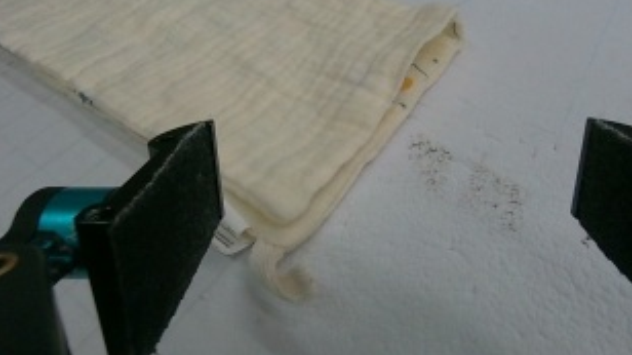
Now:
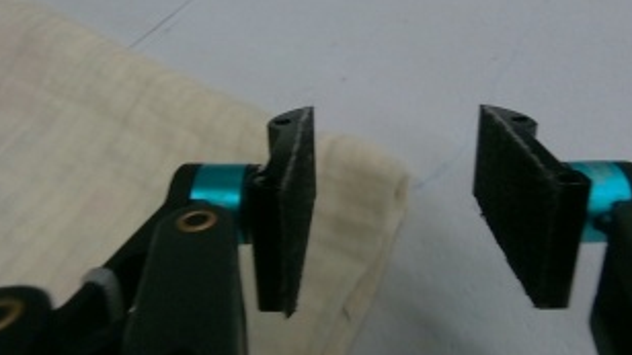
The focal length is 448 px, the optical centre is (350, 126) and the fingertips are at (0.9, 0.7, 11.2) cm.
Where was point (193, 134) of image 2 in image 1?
[341, 1]
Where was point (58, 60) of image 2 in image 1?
out of view
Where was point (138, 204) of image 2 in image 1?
[304, 29]
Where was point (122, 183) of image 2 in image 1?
[294, 20]
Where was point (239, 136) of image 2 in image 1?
[369, 4]
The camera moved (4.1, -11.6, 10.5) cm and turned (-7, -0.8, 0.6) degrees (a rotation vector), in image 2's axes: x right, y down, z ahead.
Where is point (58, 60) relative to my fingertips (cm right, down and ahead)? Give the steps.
Match in image 1: out of view, so can't triangulate
Depth by eye ~ 17.4 cm
Right of the camera ~ -11.5 cm
Down from the camera ~ -2.6 cm
Offset = (right, down, depth) - fingertips = (-11.5, -2.6, 17.4) - (0.9, 0.7, 11.2) = (-12.4, -3.3, 6.2) cm
Would closing now pinch that exact spot? no
